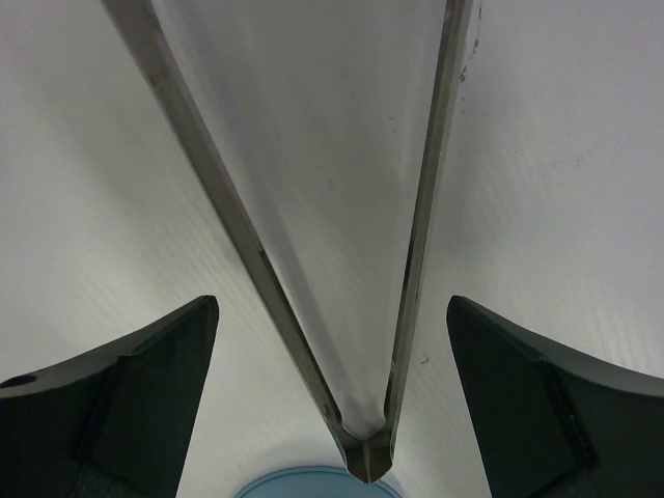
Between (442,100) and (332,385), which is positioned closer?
(442,100)

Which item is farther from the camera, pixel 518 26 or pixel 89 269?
pixel 89 269

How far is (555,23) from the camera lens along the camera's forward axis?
5.15 inches

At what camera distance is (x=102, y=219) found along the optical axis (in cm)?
15.7

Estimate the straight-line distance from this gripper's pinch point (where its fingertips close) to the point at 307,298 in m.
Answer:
0.026

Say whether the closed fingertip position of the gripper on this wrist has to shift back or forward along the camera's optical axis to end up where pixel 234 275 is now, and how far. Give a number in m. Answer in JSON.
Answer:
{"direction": "forward", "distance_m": 0.019}

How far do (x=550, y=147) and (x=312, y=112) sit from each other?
0.087m

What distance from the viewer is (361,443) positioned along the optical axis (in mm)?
209

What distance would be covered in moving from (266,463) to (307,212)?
0.143 metres

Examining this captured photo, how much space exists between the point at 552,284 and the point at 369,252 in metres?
0.080

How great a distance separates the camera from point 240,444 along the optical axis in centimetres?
20.9

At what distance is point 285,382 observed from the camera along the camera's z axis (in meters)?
0.192

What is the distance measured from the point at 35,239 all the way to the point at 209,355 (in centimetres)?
8.8

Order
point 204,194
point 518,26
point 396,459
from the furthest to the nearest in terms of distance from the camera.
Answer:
point 396,459
point 204,194
point 518,26

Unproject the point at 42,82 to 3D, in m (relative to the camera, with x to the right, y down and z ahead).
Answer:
(-0.100, -0.058, 0.136)

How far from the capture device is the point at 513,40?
0.133 meters

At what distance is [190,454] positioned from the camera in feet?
0.696

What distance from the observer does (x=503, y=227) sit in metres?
0.160

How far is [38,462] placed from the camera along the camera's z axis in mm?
62

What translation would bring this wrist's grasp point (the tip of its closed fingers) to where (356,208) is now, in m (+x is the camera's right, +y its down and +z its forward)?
(0.010, -0.037, 0.007)

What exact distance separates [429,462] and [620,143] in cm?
17.5

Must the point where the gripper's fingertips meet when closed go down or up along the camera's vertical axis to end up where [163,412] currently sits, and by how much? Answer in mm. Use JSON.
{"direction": "down", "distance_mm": 22}

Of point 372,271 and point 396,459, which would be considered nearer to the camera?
point 372,271

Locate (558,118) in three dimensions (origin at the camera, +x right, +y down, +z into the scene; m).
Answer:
(0.079, -0.048, 0.143)

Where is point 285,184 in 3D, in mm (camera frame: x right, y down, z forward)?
(-19, -26, 152)

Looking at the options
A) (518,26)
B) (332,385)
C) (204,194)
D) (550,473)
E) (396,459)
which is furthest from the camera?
(396,459)

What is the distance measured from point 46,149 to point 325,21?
0.110 m
